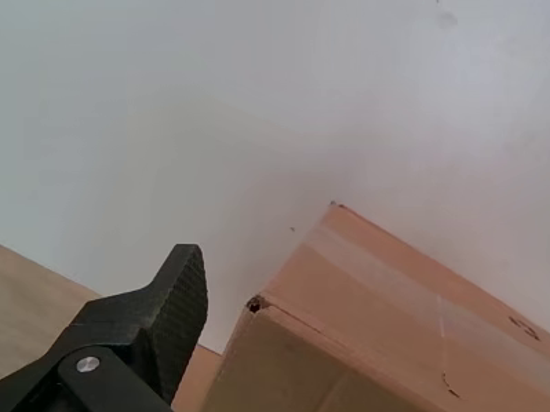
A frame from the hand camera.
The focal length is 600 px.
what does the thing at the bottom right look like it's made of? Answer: it looks like it's made of brown cardboard.
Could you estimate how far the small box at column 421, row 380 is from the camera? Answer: About 7.4 inches.
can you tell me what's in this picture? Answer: a taped cardboard box with a worn corner sits against a pale, slightly marked surface, with part of a black gripper at the lower left.
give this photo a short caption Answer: black gripper beside a cardboard box
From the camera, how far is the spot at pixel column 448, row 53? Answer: About 15.3 inches.
